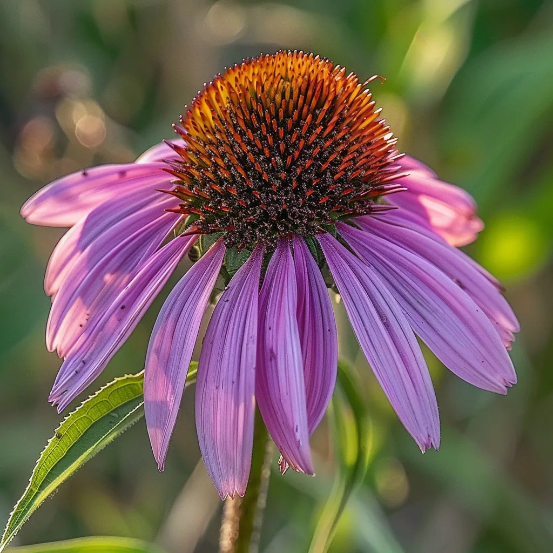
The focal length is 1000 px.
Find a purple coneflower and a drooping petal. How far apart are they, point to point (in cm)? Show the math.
Purple coneflower: pixel (287, 237), depth ≈ 16.4 cm
Drooping petal: pixel (229, 382), depth ≈ 14.5 cm
Difference across the image ≈ 2.3 cm
Depth difference = 16.4 - 14.5 = 1.9 cm
Distance = √(difference across the image² + depth difference²) = √(2.3² + 1.9²) = 3.0 cm
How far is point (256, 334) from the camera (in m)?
0.150
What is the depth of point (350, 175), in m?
0.172
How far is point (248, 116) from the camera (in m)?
0.173
